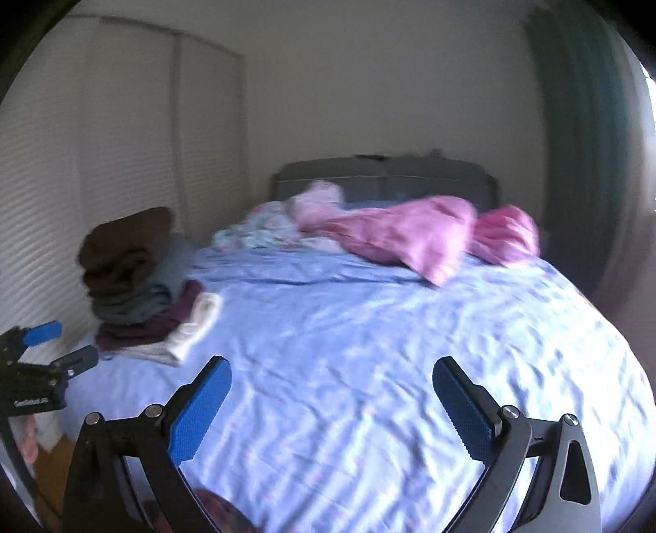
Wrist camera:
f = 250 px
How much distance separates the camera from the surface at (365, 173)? Around 185 centimetres.
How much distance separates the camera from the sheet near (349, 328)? Around 54 centimetres.
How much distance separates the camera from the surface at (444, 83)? Around 148 centimetres.
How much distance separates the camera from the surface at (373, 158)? Around 187 centimetres.
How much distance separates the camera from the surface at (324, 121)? Around 192 centimetres.
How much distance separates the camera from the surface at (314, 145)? Around 204 centimetres.
